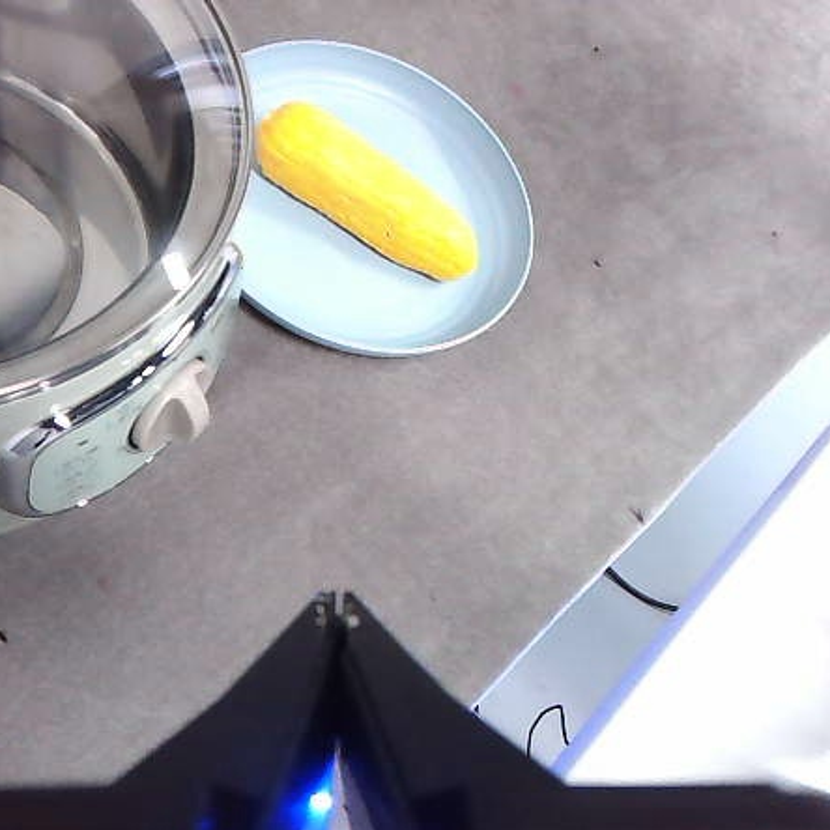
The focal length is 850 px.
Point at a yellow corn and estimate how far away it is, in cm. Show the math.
Location: (311, 154)
Endpoints: (344, 229), (392, 160)
Apparent size = sqrt((392 - 344)^2 + (229 - 160)^2) = 84 px
Physical size ≈ 4.3 cm
Depth = focal length * physical size / apparent size = 850 * 4.3 / 84 = 43.5 cm
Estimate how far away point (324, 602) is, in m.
0.127
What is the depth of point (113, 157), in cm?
36.4
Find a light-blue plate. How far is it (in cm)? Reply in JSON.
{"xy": [311, 275], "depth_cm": 44.4}
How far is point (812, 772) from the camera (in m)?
0.457
